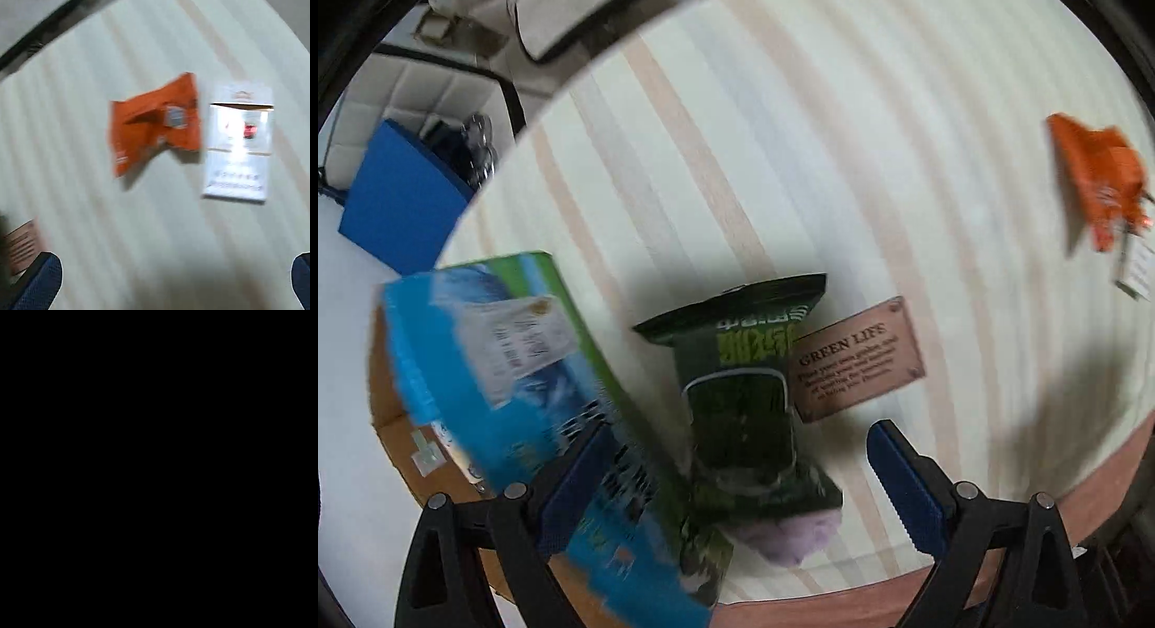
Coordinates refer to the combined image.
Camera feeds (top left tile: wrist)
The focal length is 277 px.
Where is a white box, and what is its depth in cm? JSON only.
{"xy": [239, 144], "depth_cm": 24.1}
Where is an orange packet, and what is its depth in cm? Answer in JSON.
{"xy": [154, 126], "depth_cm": 24.2}
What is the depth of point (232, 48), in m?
0.252
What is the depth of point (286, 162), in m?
0.232
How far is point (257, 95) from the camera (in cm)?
24.3
